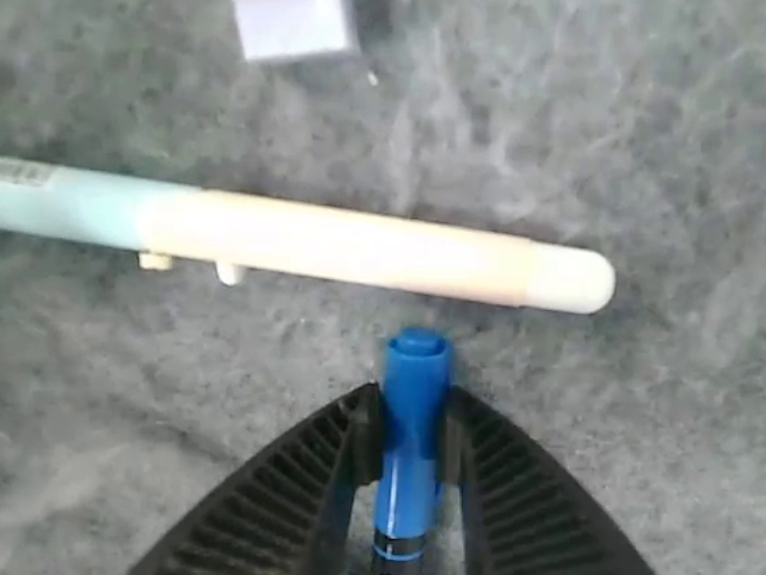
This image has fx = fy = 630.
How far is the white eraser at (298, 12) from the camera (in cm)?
9.7
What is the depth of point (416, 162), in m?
0.112
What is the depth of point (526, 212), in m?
0.114
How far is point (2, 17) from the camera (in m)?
0.106
